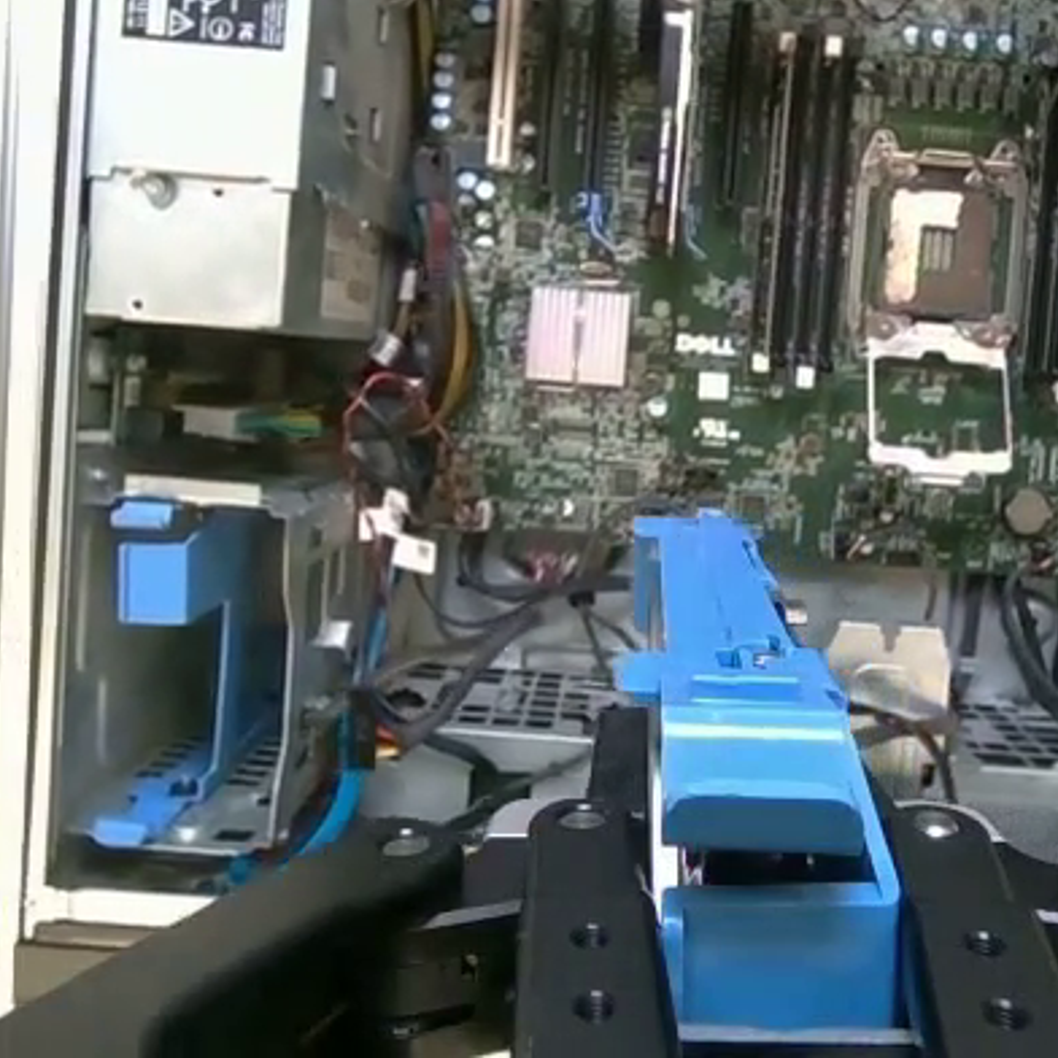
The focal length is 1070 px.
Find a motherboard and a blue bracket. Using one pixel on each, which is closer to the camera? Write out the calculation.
Motherboard: pixel (792, 174), depth ≈ 48.0 cm
Blue bracket: pixel (762, 775), depth ≈ 10.6 cm
Compare the depths: 10.6 < 48.0
Closer to the camera: blue bracket
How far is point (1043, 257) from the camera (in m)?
0.485
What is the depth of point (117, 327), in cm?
35.7
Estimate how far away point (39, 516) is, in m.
0.337
